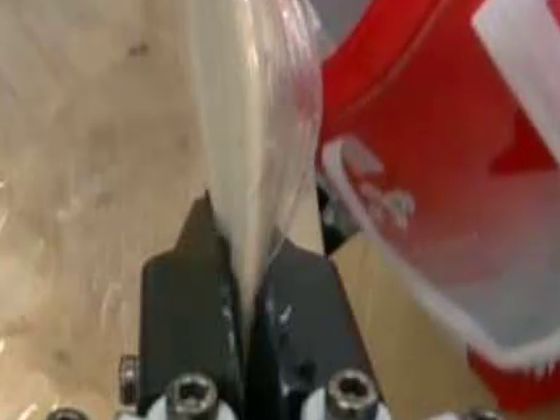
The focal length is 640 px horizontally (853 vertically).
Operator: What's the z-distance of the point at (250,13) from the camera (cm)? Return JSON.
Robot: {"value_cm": 12.1}
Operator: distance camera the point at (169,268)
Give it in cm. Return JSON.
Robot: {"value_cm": 12.0}
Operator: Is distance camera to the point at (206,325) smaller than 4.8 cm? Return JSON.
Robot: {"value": false}
